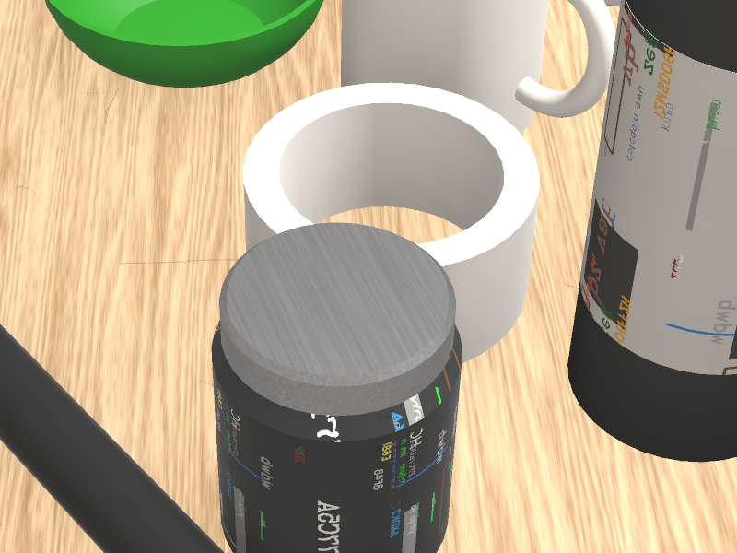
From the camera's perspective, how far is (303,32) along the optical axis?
2.176ft

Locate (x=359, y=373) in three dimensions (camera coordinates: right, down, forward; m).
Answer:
(-0.002, 0.025, 0.431)

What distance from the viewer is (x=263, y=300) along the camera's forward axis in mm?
450

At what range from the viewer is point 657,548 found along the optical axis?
51.2 centimetres

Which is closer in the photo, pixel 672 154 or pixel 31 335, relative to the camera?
pixel 672 154

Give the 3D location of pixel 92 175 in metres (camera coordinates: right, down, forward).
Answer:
(-0.104, -0.038, 0.637)

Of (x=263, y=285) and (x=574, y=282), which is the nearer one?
(x=263, y=285)

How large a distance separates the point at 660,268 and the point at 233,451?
135 millimetres

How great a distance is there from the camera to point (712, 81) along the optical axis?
1.452 feet

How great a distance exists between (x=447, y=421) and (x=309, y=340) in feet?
0.16

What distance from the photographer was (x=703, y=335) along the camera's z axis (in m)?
0.50

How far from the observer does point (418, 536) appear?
0.48 m

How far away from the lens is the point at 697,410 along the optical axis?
52.2 cm

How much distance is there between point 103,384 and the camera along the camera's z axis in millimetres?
557

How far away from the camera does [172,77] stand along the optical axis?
2.122ft

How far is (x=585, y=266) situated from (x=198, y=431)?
13.4cm

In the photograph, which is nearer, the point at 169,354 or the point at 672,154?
the point at 672,154

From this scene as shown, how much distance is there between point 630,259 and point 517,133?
0.10m

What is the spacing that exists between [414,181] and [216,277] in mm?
81

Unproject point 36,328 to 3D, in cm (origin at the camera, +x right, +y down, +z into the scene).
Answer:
(-11.3, 1.8, 57.6)

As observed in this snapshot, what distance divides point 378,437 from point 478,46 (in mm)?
218
